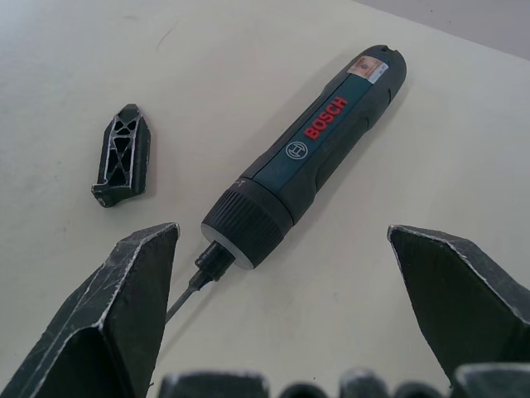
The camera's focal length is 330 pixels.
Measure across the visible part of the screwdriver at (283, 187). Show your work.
True size: about 3.7 cm
Endpoints: (254, 162), (307, 208)
Apparent size = sqrt((307 - 254)^2 + (208 - 162)^2) = 70 px
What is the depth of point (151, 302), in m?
0.077
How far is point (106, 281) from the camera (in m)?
0.065
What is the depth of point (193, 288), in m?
0.157
